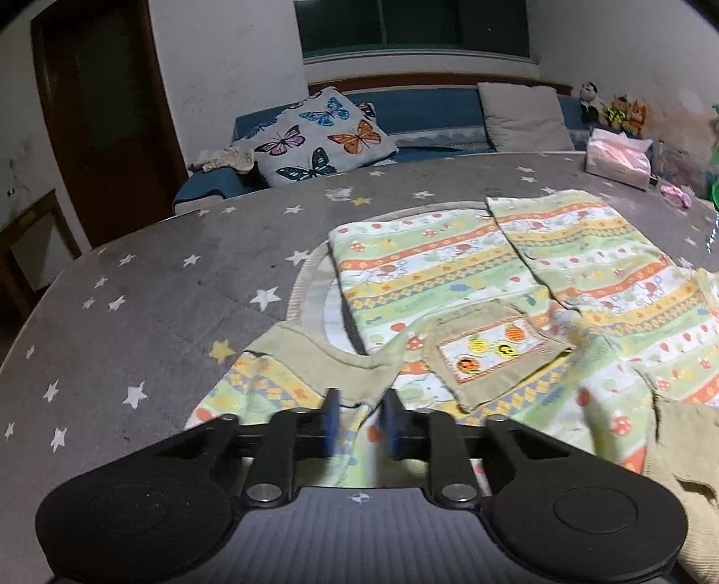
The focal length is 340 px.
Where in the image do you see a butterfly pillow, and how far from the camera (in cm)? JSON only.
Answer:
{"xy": [315, 135], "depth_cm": 132.5}

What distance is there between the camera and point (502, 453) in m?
0.075

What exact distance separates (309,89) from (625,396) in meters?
2.164

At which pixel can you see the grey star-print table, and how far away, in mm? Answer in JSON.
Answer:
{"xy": [157, 288], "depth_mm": 301}

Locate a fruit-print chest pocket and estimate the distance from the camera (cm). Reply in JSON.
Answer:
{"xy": [492, 351], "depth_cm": 19.5}

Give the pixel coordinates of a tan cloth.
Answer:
(688, 472)

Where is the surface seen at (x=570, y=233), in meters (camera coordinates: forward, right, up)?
(0.289, 0.216, 0.084)

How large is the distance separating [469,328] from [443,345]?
0.023 metres

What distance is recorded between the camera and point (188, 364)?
215 millimetres

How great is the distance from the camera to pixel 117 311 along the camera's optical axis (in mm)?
281

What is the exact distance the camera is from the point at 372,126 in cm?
142.2

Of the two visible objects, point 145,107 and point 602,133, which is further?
point 145,107

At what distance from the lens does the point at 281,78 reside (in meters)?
1.485

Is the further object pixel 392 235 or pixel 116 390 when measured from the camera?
pixel 392 235

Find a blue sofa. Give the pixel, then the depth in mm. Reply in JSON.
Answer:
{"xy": [427, 112], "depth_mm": 1614}

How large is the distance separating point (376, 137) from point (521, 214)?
4.284 ft

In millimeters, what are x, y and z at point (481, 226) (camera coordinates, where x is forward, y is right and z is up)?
(316, 121, 90)

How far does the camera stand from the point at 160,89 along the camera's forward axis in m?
1.285

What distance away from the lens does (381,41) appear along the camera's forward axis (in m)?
1.949

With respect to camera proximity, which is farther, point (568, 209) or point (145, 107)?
point (145, 107)

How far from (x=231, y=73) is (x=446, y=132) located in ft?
4.190

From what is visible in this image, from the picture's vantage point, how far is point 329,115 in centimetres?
135.6
